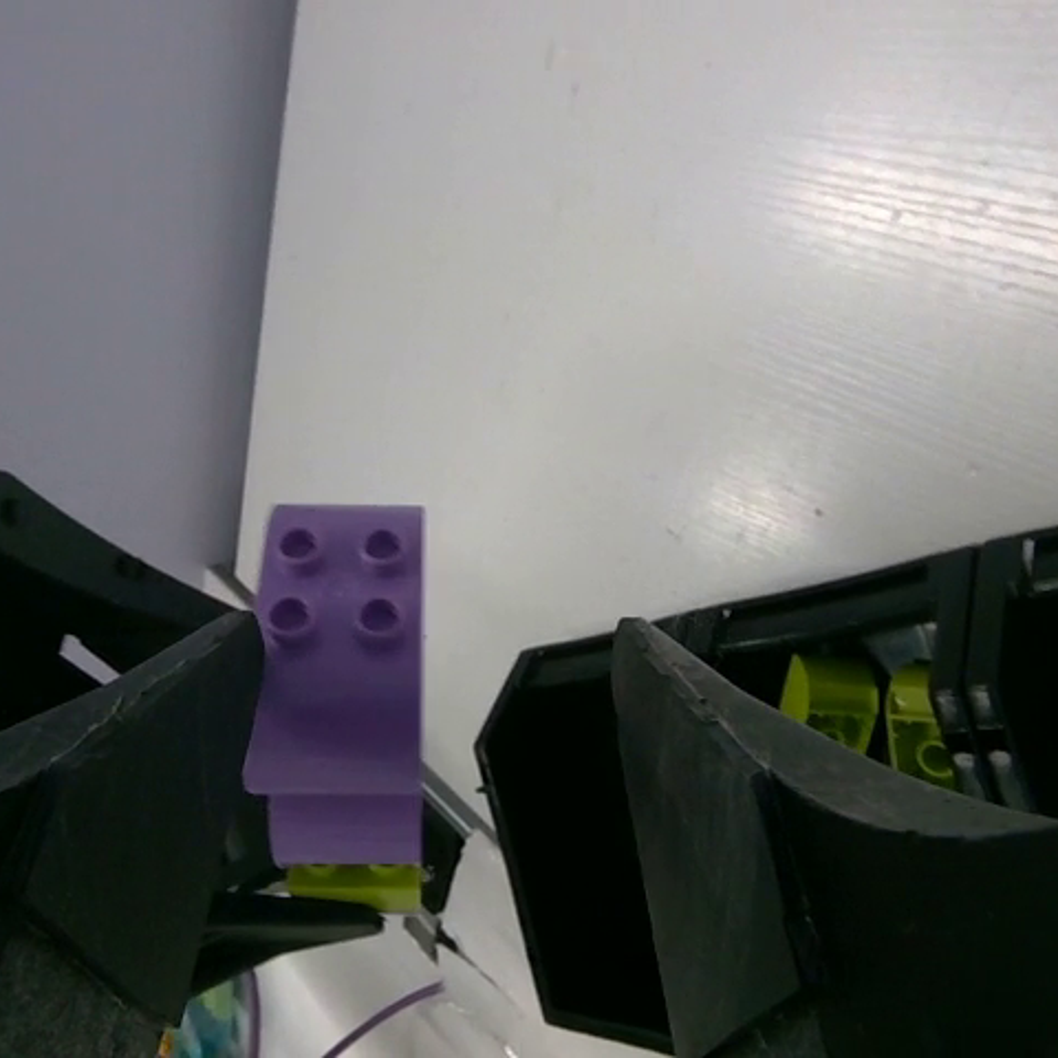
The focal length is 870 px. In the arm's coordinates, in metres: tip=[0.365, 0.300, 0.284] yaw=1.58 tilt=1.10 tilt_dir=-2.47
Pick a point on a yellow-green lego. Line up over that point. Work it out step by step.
Yellow-green lego: pixel (391, 887)
Going straight down, the gripper lands at: (1003, 530)
Offset right in the picture ≈ -0.047 m
Offset up in the picture ≈ -0.074 m
Picture right, in the arm's axes = (cos(yaw), sin(yaw)) = (cos(1.58), sin(1.58)) = (-0.009, 1.000)
Picture up, in the arm's axes = (-sin(yaw), cos(yaw)) = (-1.000, -0.009)
Move = offset right · picture right + offset up · picture up = -0.047 · (-0.009, 1.000) + (-0.074) · (-1.000, -0.009) = (0.074, -0.046) m
Target = tip + move = (0.365, 0.300) + (0.074, -0.046) = (0.439, 0.254) m
Length of the move = √(0.074² + (-0.046)²) = 0.087 m
Lined up before moving (within 0.02 m)? 0.087 ≥ 0.02, so no
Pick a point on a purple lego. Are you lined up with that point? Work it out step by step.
Purple lego: pixel (338, 737)
Going straight down, the gripper lands at: (1003, 530)
Offset right in the picture ≈ -0.017 m
Offset up in the picture ≈ -0.022 m
Picture right, in the arm's axes = (cos(yaw), sin(yaw)) = (cos(1.58), sin(1.58)) = (-0.009, 1.000)
Picture up, in the arm's axes = (-sin(yaw), cos(yaw)) = (-1.000, -0.009)
Move = offset right · picture right + offset up · picture up = -0.017 · (-0.009, 1.000) + (-0.022) · (-1.000, -0.009) = (0.022, -0.017) m
Target = tip + move = (0.365, 0.300) + (0.022, -0.017) = (0.387, 0.283) m
Length of the move = √(0.022² + (-0.017)²) = 0.028 m
Lined up (within 0.02 m)? 0.028 ≥ 0.02, so no
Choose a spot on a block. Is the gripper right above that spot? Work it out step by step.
Block: pixel (920, 754)
Going straight down, the gripper lands at: (1003, 530)
Offset right in the picture ≈ -0.017 m
Offset up in the picture ≈ -0.084 m
Picture right, in the arm's axes = (cos(yaw), sin(yaw)) = (cos(1.58), sin(1.58)) = (-0.009, 1.000)
Picture up, in the arm's axes = (-sin(yaw), cos(yaw)) = (-1.000, -0.009)
Move = offset right · picture right + offset up · picture up = -0.017 · (-0.009, 1.000) + (-0.084) · (-1.000, -0.009) = (0.084, -0.016) m
Target = tip + move = (0.365, 0.300) + (0.084, -0.016) = (0.449, 0.284) m
Length of the move = √(0.084² + (-0.016)²) = 0.086 m
Lined up (within 0.02 m)? 0.086 ≥ 0.02, so no
